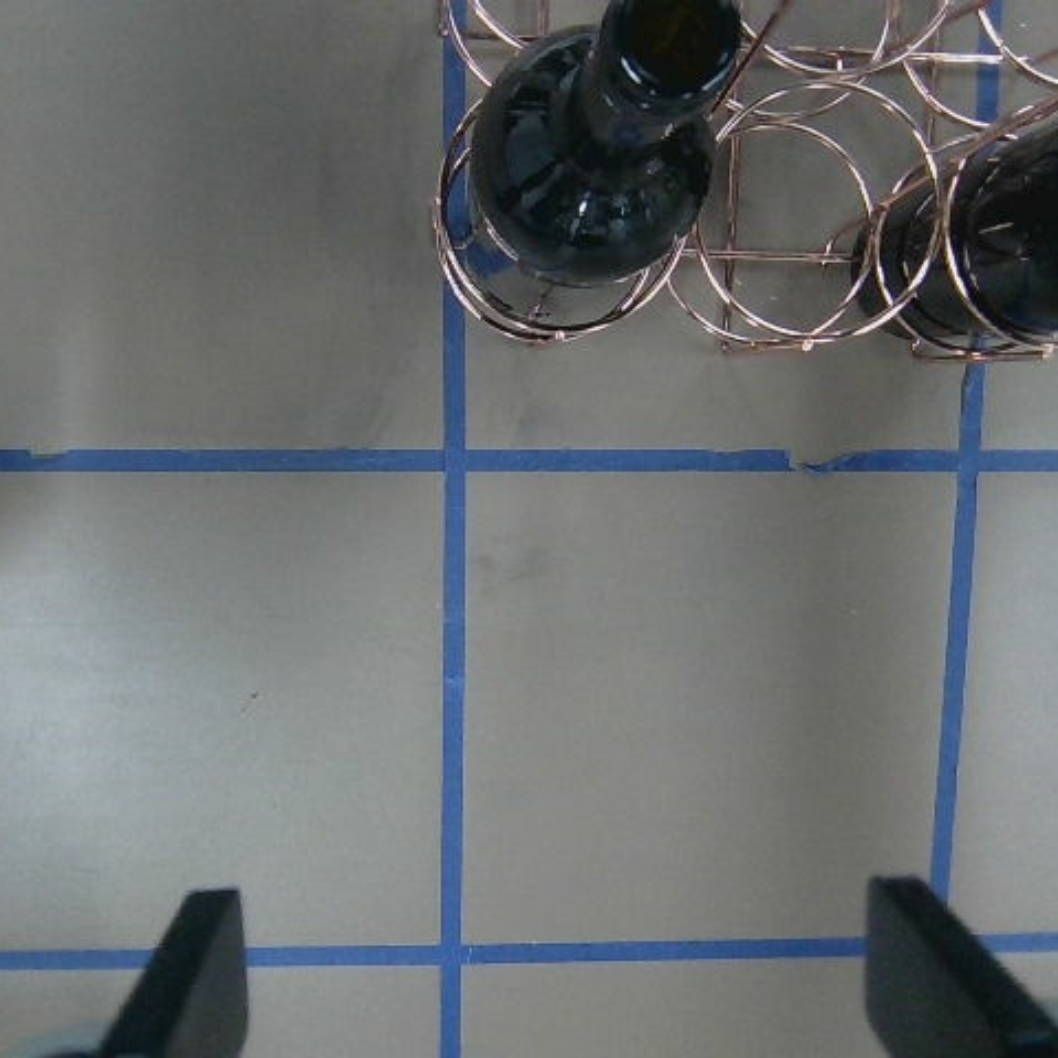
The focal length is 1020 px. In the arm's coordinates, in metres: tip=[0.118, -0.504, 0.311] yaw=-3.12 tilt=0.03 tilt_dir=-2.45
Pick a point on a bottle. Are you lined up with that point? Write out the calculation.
Bottle: pixel (591, 137)
Spot straight below the gripper: (483, 606)
Gap right in the picture ≈ 0.022 m
Gap up in the picture ≈ 0.149 m
Picture right, in the arm's axes = (cos(yaw), sin(yaw)) = (cos(-3.12), sin(-3.12)) = (-1.000, -0.022)
Picture up, in the arm's axes = (-sin(yaw), cos(yaw)) = (0.022, -1.000)
Move = gap right × picture right + gap up × picture up = 0.022 × (-1.000, -0.022) + 0.149 × (0.022, -1.000) = (-0.019, -0.149) m
Goal = tip + move = (0.118, -0.504) + (-0.019, -0.149) = (0.099, -0.653) m
Length of the move = √((-0.019)² + (-0.149)²) = 0.150 m
Lined up (within 0.02 m)? 0.150 ≥ 0.02, so no
